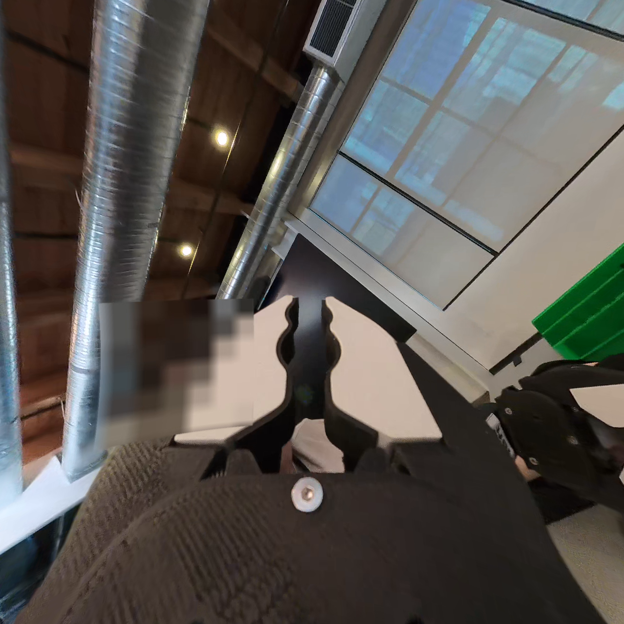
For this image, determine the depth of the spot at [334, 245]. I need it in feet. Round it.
~11 feet
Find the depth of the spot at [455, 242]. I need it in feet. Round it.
~9 feet
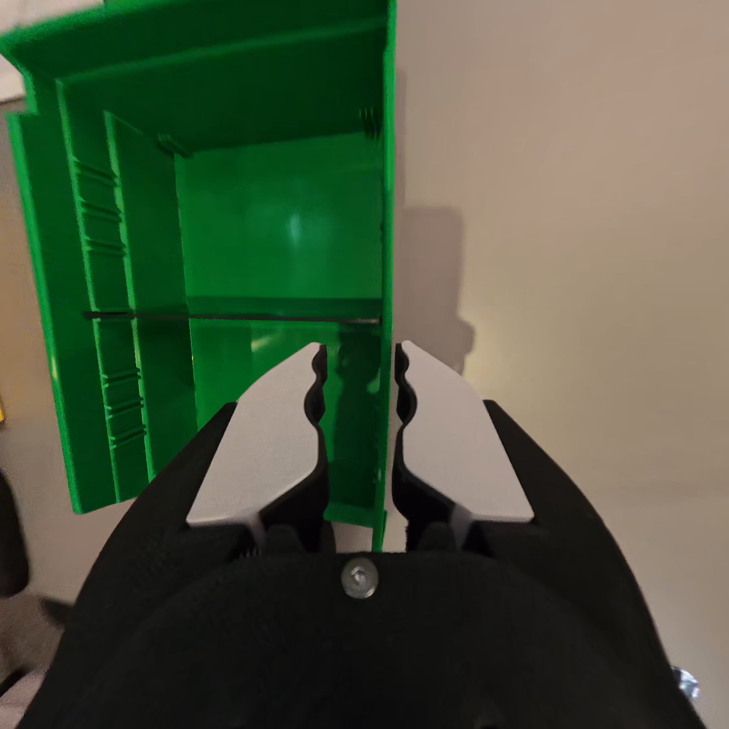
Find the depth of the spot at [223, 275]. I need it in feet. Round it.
~1 foot
